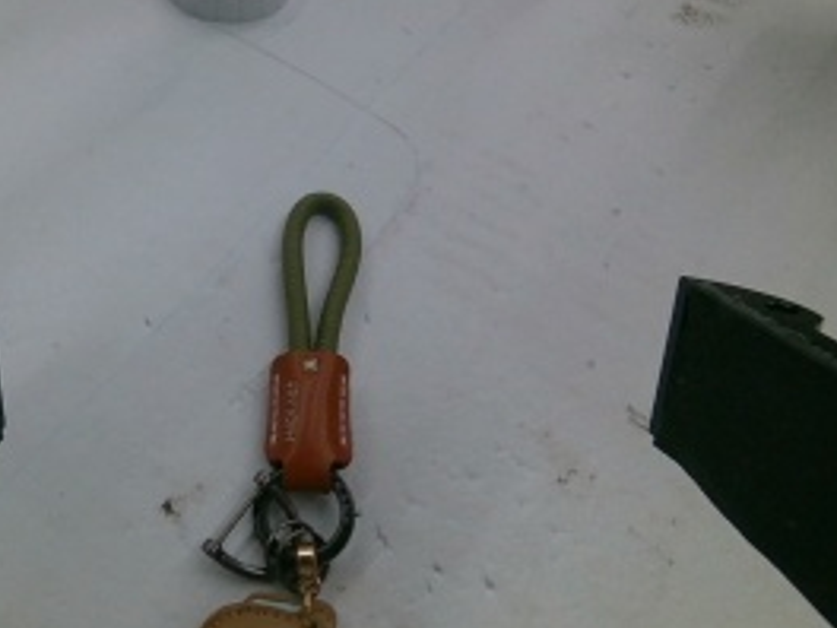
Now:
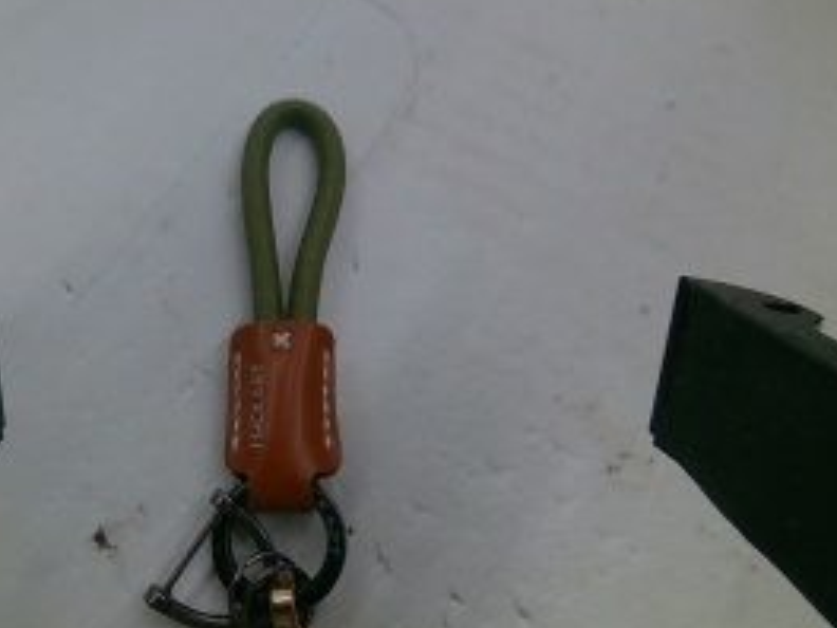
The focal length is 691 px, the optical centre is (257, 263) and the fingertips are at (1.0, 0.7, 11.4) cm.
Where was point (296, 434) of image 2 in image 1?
[320, 434]
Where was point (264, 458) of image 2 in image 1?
[295, 449]
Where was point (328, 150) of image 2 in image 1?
[348, 231]
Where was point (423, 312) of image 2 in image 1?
[418, 355]
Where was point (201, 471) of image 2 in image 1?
[246, 460]
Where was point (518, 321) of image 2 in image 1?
[491, 367]
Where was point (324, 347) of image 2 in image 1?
[342, 372]
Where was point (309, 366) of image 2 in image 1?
[330, 385]
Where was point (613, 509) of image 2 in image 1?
[562, 511]
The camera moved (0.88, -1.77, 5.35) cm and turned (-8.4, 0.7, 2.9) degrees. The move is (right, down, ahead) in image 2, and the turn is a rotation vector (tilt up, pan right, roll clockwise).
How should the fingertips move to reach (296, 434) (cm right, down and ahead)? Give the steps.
Same point in image 1: (320, 434)
Lens distortion: small
Corrected for the turn = (320, 434) rotated by (8.4, -0.7, -2.9) degrees = (316, 326)
Disparity in y = 326 - 434 = -108 px
Pixels from centre = 326 - 263 = 63 px
Depth = (focal length * move down - pixels from centre * move ahead) / disparity = (691 * (-1.77) - 63 * 5.35) / (-108) = (-1223.07 - 337.05) / (-108) = -1560.12 / (-108) = 14.4 cm
Right of the camera = (x - centre x) * depth / focal length = (296 - 257) * 14.4 / 691 = 0.8 cm
Down from the camera = (y - centre y) * depth / focal length = (434 - 263) * 14.4 / 691 = 3.6 cm
From the fingertips = (right, down, depth) - fingertips = (0.8, 3.6, 14.4) - (1.0, 0.7, 11.4) = (-0.2, 2.9, 3.0) cm
Between the fingers? no
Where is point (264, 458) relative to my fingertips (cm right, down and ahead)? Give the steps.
Same point in image 1: (295, 449)
Lens distortion: small
Corrected for the turn = (295, 449) rotated by (8.4, -0.7, -2.9) degrees = (292, 342)
Disparity in y = 342 - 458 = -116 px
Pixels from centre = 342 - 263 = 79 px
Depth = (focal length * move down - pixels from centre * move ahead) / disparity = (691 * (-1.77) - 79 * 5.35) / (-116) = (-1223.07 - 422.65) / (-116) = -1645.72 / (-116) = 14.2 cm
Right of the camera = (x - centre x) * depth / focal length = (264 - 257) * 14.2 / 691 = 0.1 cm
Down from the camera = (y - centre y) * depth / focal length = (458 - 263) * 14.2 / 691 = 4.0 cm
From the fingertips = (right, down, depth) - fingertips = (0.1, 4.0, 14.2) - (1.0, 0.7, 11.4) = (-0.9, 3.3, 2.8) cm
Between the fingers? no
